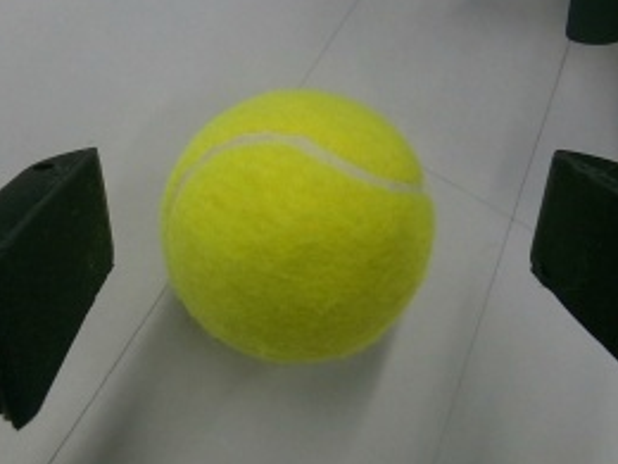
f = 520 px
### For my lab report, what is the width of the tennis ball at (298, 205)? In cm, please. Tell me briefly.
The width of the tennis ball at (298, 205) is 6.0 centimeters.

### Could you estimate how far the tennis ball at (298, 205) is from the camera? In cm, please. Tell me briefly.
In this image, the depth of the tennis ball at (298, 205) is roughly 9.8 centimeters.

